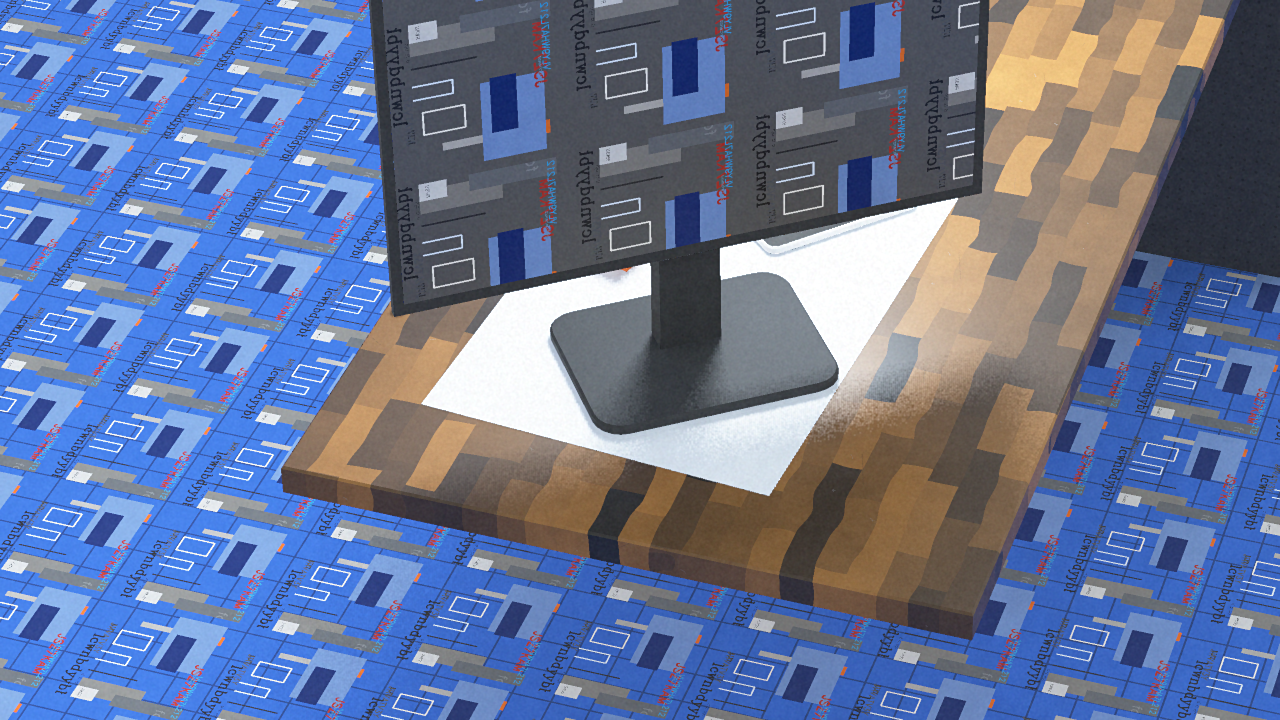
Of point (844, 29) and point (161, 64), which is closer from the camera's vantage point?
point (844, 29)

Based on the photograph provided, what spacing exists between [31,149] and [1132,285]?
140.3cm

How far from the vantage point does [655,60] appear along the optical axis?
321.7 cm

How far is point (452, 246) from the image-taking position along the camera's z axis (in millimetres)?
3264

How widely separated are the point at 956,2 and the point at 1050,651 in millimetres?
1168

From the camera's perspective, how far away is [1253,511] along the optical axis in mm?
4435

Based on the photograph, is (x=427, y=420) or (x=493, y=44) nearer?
(x=493, y=44)

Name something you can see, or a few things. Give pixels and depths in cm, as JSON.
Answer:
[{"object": "monitor", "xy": [664, 169], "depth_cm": 328.6}]

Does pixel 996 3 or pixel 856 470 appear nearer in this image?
pixel 856 470

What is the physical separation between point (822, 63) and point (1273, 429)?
1437 mm

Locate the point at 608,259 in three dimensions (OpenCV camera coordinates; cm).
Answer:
(-2.6, -8.4, 332.3)

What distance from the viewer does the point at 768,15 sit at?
3226mm

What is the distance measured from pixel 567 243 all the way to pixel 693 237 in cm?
11.2

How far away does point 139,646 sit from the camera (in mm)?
4295

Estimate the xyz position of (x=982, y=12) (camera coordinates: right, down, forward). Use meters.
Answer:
(0.284, -0.289, 3.294)

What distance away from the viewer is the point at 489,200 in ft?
10.65

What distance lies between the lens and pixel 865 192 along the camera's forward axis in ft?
11.05

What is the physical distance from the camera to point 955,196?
340.3cm
